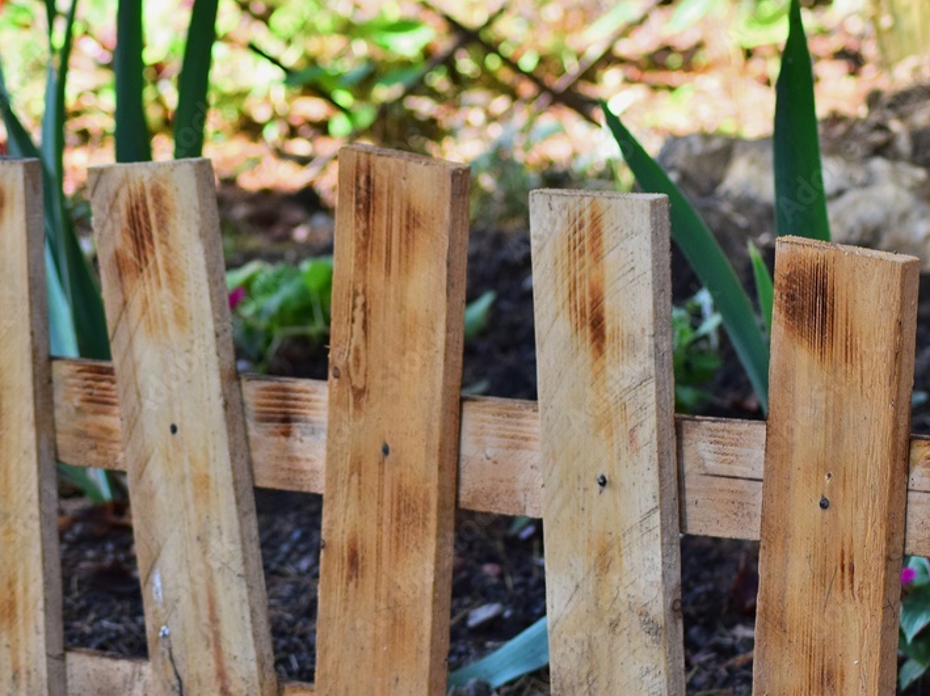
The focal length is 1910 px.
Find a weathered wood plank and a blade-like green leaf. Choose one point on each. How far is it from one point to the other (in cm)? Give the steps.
Weathered wood plank: pixel (517, 462), depth ~ 114.0 cm
Blade-like green leaf: pixel (702, 257), depth ~ 124.1 cm
Gap in the image plane ~ 17.8 cm
Depth gap = 124.1 - 114.0 = 10.1 cm
Distance = sqrt(gap in the image plane**2 + depth gap**2) = sqrt(17.8**2 + 10.1**2) = 20.5 cm
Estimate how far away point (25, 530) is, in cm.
123.8
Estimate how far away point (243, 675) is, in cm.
120.8
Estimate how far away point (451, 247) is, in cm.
111.9
